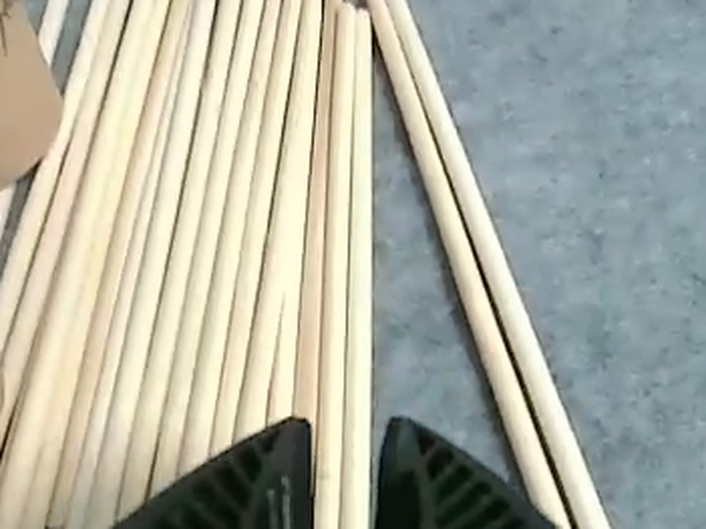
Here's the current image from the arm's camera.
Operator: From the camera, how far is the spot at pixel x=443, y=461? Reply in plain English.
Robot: The estimated depth of the spot at pixel x=443, y=461 from the camera is 0.119 m.
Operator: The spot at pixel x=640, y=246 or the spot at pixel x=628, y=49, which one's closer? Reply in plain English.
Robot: Of the spot at pixel x=628, y=49 and the spot at pixel x=640, y=246, the shallower in depth is the spot at pixel x=640, y=246.
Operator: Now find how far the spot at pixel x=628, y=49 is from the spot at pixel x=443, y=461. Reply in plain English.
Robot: The estimated distance from the spot at pixel x=628, y=49 to the spot at pixel x=443, y=461 is 0.178 m.
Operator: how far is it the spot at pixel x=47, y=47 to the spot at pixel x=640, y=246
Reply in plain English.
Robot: Between the spot at pixel x=47, y=47 and the spot at pixel x=640, y=246, the distance is 0.172 m.
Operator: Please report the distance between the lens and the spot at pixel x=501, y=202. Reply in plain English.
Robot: The estimated depth of the spot at pixel x=501, y=202 from the camera is 0.228 m.
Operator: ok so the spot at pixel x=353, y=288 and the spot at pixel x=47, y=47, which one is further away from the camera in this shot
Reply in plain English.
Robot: In this photo, of the spot at pixel x=353, y=288 and the spot at pixel x=47, y=47, the more distant one is the spot at pixel x=47, y=47.
